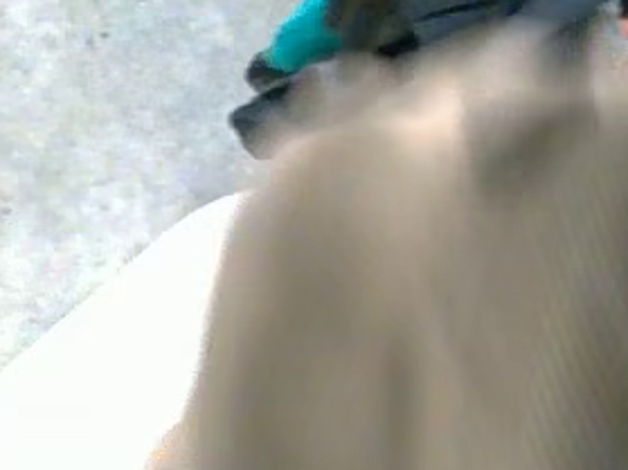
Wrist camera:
1. Pick the nearer of the spot at column 163, row 3 and the spot at column 32, row 73.
spot at column 32, row 73
2. Checking: how far is the spot at column 316, row 16 from my camera right now? Report lengths in millimeters. Number only.
557
3. The spot at column 46, row 12 — depth? Report lengths in millimeters. Number only.
831
4. What's the depth to the spot at column 50, row 75? Report lengths in millimeters. Number only.
823
5. Between the spot at column 147, row 106 and the spot at column 352, row 39, what's closest to the camera?
spot at column 352, row 39
